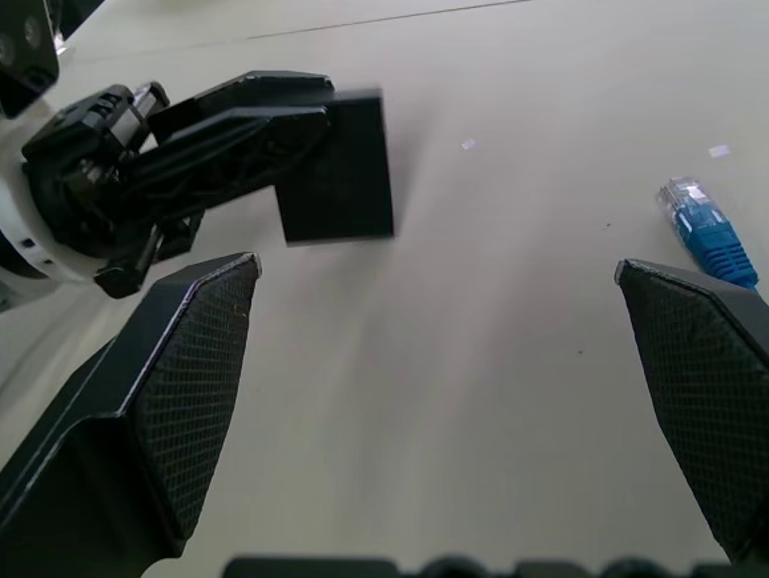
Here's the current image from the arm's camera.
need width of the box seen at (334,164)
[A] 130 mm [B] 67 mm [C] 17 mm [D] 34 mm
[D]
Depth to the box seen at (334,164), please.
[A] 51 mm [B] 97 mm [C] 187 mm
[C]
